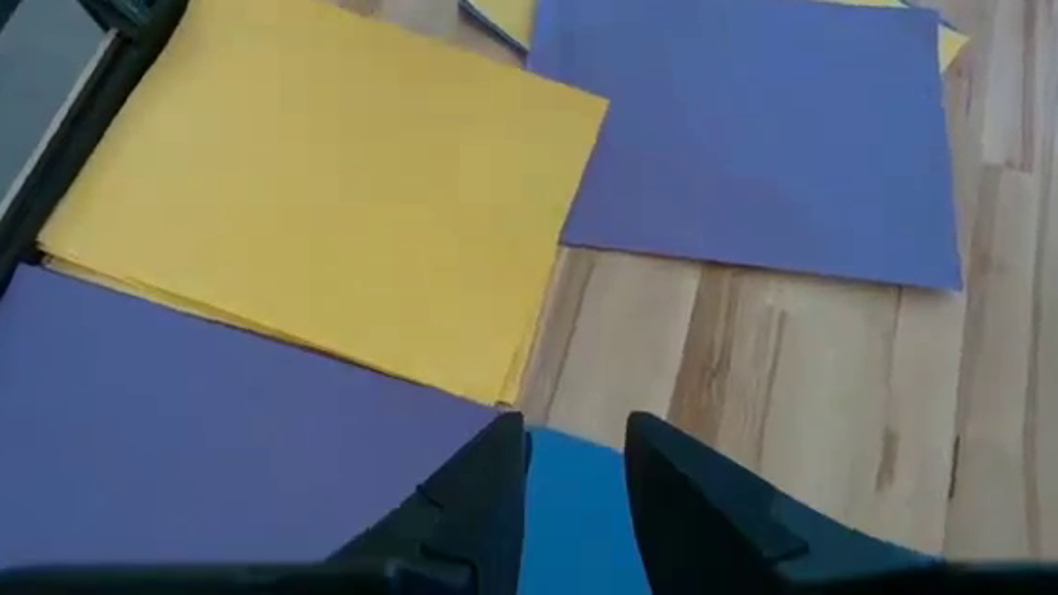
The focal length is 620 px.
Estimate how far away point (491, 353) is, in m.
0.378
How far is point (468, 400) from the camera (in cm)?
36.8
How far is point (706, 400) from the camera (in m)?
0.383
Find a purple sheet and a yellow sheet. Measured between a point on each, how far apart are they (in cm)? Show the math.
Purple sheet: at (771, 163), depth ≈ 43.1 cm
Yellow sheet: at (320, 194), depth ≈ 40.1 cm
Offset in the image plane ≈ 30.9 cm
Depth offset = 43.1 − 40.1 = 3.0 cm
Straight-line distance = √(offset in the image plane² + depth offset²) = √(30.9² + 3.0²) = 31.0 cm
